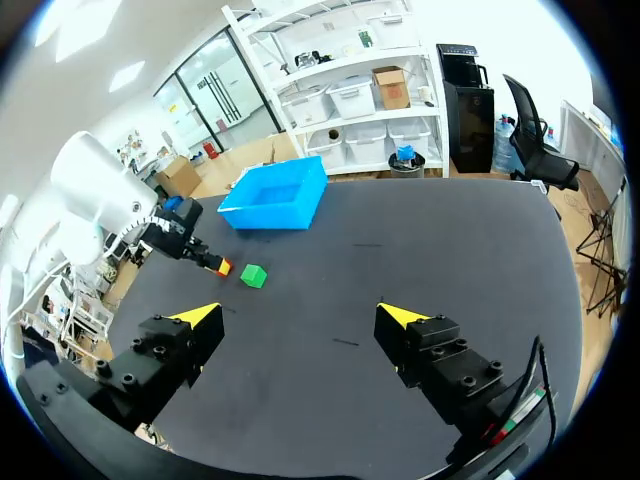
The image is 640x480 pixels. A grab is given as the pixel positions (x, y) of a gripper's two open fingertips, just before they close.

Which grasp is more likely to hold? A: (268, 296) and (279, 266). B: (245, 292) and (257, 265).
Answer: B

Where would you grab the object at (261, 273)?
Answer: [[255, 262], [258, 297]]

